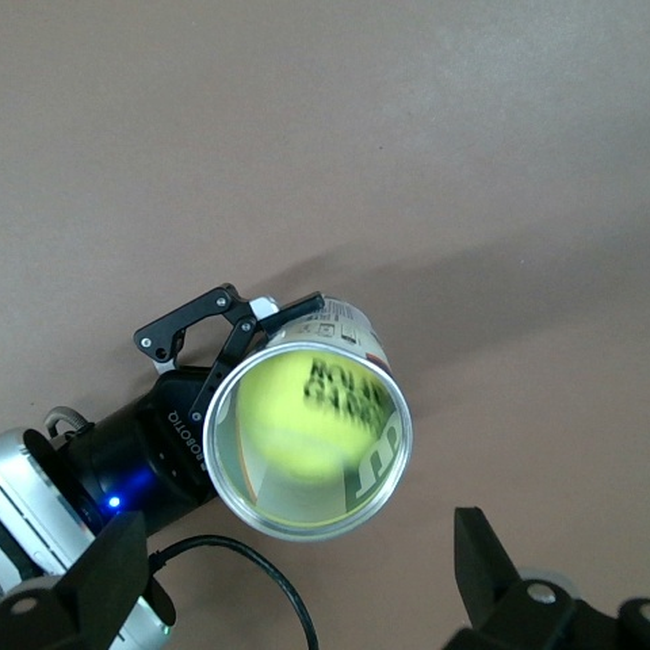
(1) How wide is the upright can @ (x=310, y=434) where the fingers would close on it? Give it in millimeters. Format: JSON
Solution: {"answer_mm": 76}
